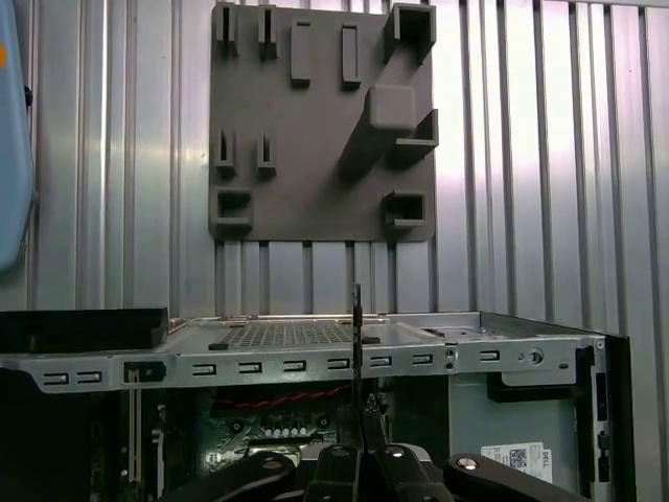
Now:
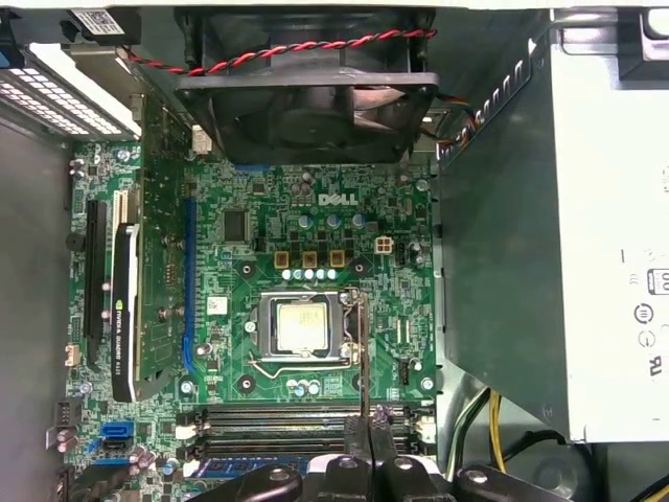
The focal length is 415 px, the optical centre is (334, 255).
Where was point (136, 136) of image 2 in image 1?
hidden
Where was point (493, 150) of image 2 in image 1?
[419, 390]
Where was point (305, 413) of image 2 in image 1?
out of view
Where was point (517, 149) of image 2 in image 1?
[431, 413]
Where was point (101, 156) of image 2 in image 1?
hidden
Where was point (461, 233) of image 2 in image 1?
[399, 413]
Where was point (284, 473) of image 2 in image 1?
on the gripper
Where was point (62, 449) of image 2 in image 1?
out of view
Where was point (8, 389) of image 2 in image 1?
out of view
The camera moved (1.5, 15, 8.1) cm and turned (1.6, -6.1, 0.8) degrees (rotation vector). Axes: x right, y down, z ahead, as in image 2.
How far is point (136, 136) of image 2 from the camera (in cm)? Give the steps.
In image 1: hidden, so can't triangulate
Depth by eye ~ 27.5 cm
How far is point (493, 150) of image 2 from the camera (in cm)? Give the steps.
In image 1: (419, 390)
Lens distortion: small
Corrected for the turn = (419, 390) rotated by (-1.6, 6.1, -0.8) degrees = (469, 405)
Parallax in y = 405 - 150 = 255 px
Pixels from centre = 405 - 255 = 150 px
Depth = (focal length * move down - pixels from centre * move ahead) / parallax = (415 * 15 - 150 * 8.1) / 255 = (6225 - 1215) / 255 = 5010 / 255 = 19.6 cm
